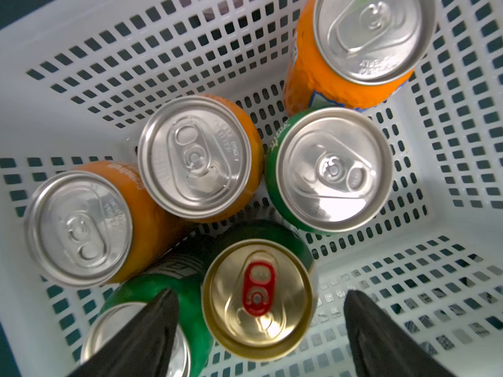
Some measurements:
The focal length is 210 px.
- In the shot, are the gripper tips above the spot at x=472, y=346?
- Yes.
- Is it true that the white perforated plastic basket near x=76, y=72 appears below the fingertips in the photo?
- No.
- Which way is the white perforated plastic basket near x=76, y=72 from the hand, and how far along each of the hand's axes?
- Head 12.4cm to the left, 8.5cm up and 9.6cm forward.
